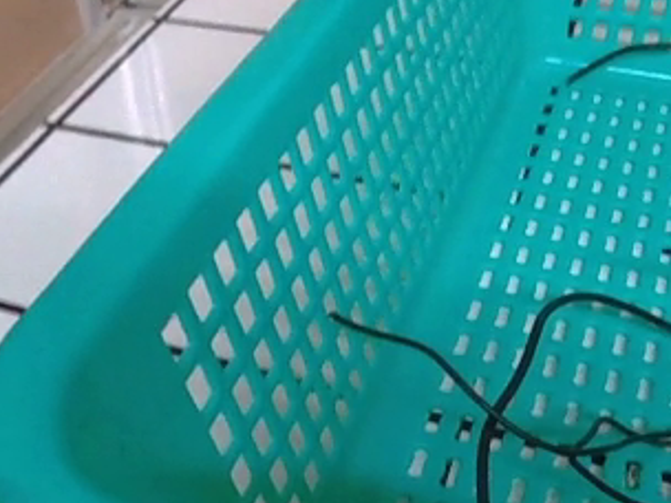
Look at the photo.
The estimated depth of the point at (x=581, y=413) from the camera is 0.25 m.
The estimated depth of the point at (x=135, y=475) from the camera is 0.14 m.
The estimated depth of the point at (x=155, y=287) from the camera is 0.15 m.
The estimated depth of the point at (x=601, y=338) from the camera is 0.27 m.
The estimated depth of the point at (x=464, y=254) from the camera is 0.30 m.
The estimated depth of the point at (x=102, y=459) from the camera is 0.13 m.
